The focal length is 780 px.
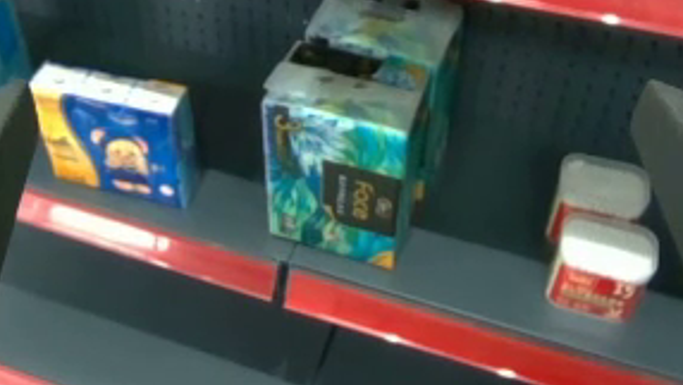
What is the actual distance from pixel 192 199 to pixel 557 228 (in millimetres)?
371

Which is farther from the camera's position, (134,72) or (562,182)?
(134,72)

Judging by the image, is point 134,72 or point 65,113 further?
point 134,72

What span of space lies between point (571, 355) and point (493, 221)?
162 mm

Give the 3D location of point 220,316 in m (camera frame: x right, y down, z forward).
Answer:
(-0.175, 0.179, 1.142)

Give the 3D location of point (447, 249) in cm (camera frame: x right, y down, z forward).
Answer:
(10.6, 5.7, 80.7)

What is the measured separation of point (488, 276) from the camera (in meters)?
0.79

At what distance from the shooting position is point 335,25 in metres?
0.74

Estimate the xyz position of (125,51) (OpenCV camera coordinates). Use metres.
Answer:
(-0.280, -0.182, 0.994)

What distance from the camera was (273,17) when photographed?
3.005ft

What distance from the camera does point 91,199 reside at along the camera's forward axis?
815 mm

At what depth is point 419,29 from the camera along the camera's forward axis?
743 mm

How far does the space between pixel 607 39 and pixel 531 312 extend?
0.958 ft

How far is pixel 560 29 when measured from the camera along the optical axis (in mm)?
831

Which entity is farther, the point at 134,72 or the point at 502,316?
the point at 134,72

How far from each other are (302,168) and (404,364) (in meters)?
0.49

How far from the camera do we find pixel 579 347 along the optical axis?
73.7 cm

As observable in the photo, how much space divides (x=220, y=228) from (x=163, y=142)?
113 mm

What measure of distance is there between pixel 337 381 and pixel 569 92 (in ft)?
1.62

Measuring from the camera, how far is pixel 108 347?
1093 millimetres

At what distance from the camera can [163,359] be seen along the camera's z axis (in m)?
1.09
